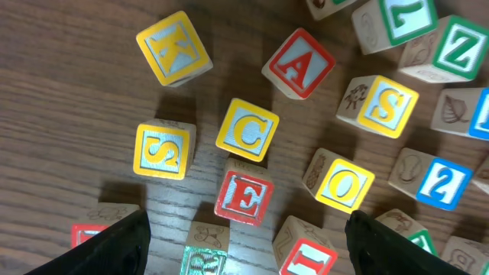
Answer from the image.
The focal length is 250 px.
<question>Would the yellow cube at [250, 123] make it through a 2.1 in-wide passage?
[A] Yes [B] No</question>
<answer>A</answer>
